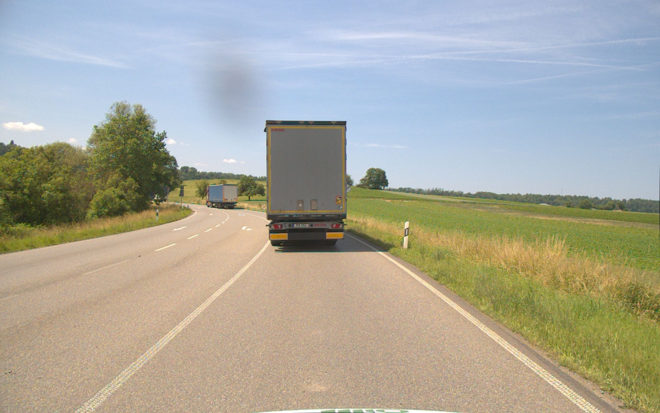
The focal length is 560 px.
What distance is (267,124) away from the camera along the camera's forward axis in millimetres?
16639

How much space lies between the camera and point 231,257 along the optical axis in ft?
51.9

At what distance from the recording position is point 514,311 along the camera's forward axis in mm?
7701

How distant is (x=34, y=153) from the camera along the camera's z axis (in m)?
40.1

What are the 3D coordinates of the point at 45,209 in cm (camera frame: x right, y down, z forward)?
(-1959, 43, 3746)

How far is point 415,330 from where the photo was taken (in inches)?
270

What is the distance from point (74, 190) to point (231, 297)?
3609 centimetres

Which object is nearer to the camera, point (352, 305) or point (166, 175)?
point (352, 305)

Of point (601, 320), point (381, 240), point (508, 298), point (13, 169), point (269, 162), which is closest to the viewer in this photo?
point (601, 320)

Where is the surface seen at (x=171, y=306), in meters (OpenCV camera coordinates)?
(-2.46, 1.47, 8.30)

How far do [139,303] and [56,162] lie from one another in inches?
1448

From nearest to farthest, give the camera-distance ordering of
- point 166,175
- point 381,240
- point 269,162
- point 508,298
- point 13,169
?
point 508,298
point 269,162
point 381,240
point 13,169
point 166,175

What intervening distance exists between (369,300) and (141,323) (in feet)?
11.7

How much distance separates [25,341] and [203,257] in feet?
32.3

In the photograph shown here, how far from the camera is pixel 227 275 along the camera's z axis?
11.9 meters

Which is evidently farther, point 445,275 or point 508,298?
point 445,275

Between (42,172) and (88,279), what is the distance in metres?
31.2

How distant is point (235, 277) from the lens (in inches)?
456

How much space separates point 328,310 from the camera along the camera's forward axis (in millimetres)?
8074

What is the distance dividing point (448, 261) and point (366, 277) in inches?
129

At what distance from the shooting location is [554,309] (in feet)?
24.8

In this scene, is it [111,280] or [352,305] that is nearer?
[352,305]

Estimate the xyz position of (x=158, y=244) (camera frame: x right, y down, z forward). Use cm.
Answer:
(-664, 146, 2082)
